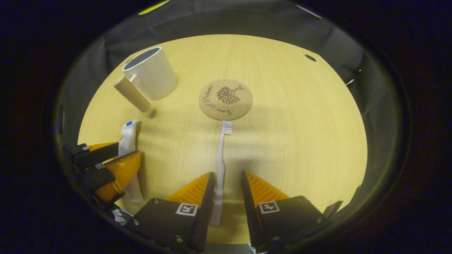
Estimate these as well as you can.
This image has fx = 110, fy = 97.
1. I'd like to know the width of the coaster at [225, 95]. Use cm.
9.1 cm
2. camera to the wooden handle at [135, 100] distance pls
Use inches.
4.7 in
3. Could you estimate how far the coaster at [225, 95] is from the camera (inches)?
7.3 in
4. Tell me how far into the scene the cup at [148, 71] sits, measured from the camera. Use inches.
4.7 in
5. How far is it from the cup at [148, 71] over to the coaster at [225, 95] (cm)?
13.8 cm
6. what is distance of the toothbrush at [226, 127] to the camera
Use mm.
168 mm
